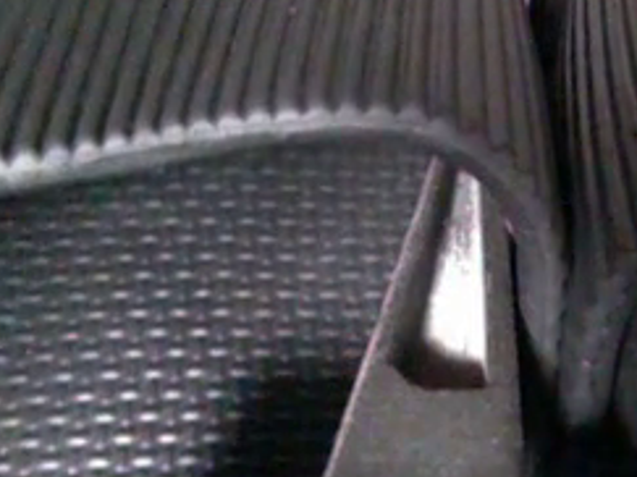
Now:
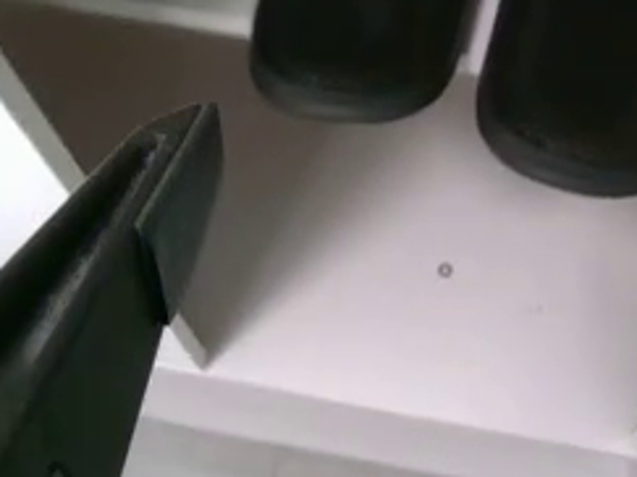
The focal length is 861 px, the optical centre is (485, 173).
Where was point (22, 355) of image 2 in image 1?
on the gripper
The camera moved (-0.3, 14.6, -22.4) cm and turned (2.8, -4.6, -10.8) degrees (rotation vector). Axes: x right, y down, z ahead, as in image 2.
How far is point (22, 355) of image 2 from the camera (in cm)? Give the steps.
Match in image 1: it moves with the camera, so can't triangulate
Depth by eye ~ 8.0 cm
